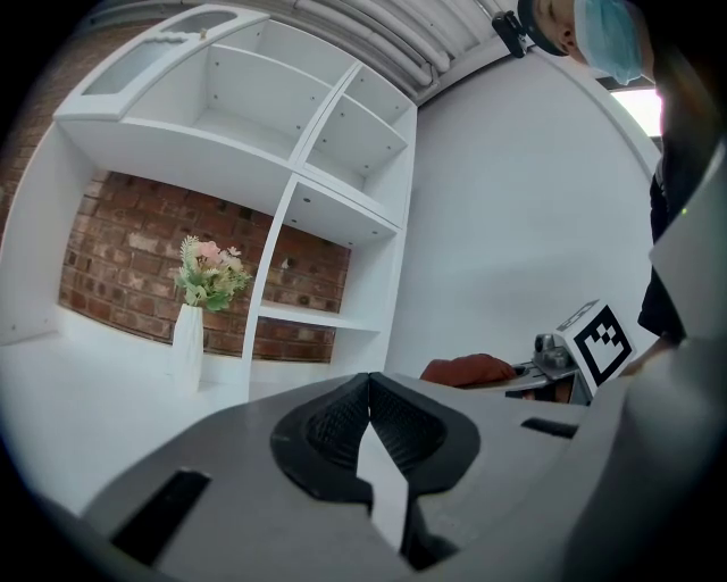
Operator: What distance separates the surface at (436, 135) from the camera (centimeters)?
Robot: 83.9
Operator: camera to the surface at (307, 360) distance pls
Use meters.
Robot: 0.598
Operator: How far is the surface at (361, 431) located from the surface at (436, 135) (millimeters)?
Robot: 1399
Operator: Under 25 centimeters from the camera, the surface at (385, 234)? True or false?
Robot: False.
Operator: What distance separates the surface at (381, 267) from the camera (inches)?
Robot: 17.6
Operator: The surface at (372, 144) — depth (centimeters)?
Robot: 48.7
